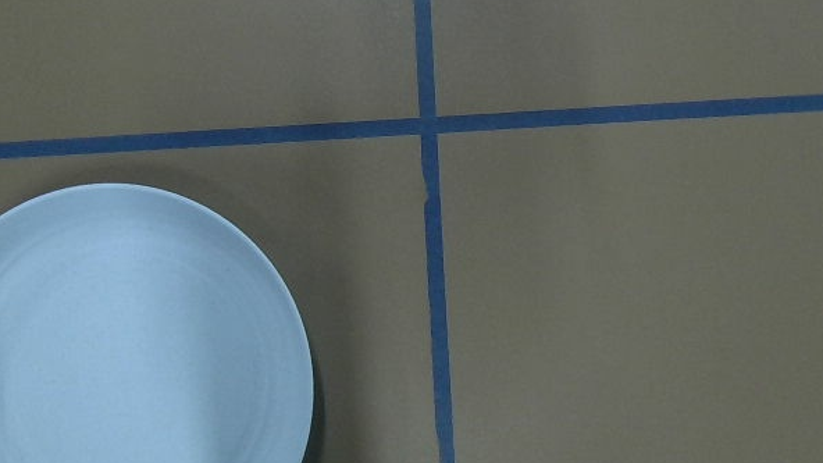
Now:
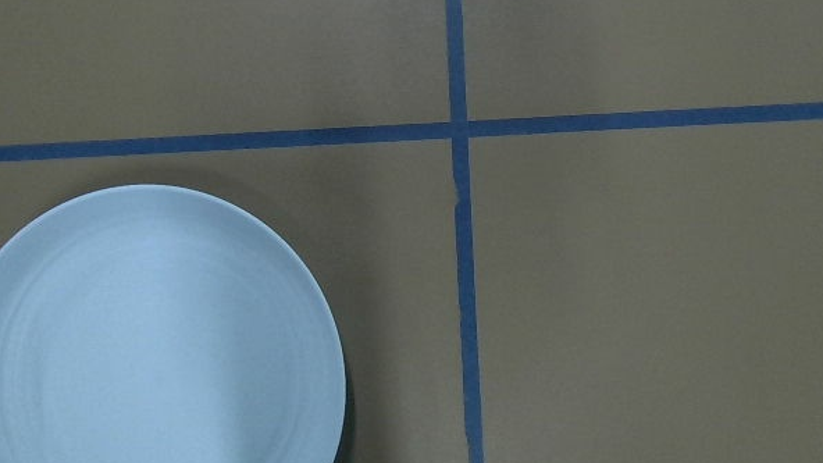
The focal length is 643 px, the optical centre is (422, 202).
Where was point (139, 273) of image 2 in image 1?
[104, 273]
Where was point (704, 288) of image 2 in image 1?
[674, 283]
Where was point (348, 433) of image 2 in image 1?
[317, 433]
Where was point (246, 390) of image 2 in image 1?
[214, 390]
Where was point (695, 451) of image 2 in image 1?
[666, 446]
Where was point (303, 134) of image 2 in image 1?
[271, 131]
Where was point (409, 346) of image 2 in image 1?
[379, 345]
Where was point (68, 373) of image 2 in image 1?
[32, 375]
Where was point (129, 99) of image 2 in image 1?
[93, 96]
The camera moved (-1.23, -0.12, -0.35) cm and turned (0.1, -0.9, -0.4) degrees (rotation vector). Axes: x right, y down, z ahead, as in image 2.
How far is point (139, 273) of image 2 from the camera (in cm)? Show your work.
Same point in image 1: (104, 273)
Lens distortion: small
Without the rotation = (104, 273) rotated by (-0.1, 0.9, 0.4) degrees = (116, 271)
Shift in x = 116 - 139 = -23 px
Pixels from centre = 116 - 422 = -306 px
Depth = (focal length * move right - pixels from centre * move ahead) / shift = (643 * (-1.23) - (-306) * (-0.35)) / (-23) = (-790.89 - 107.1) / (-23) = -897.99 / (-23) = 39.0 cm
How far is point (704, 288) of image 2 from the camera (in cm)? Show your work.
Same point in image 1: (674, 283)
Lens distortion: small
Without the rotation = (674, 283) rotated by (-0.1, 0.9, 0.4) degrees = (685, 286)
Shift in x = 685 - 704 = -19 px
Pixels from centre = 685 - 422 = 263 px
Depth = (focal length * move right - pixels from centre * move ahead) / shift = (643 * (-1.23) - 263 * (-0.35)) / (-19) = (-790.89 - (-92.05)) / (-19) = -698.84 / (-19) = 36.8 cm
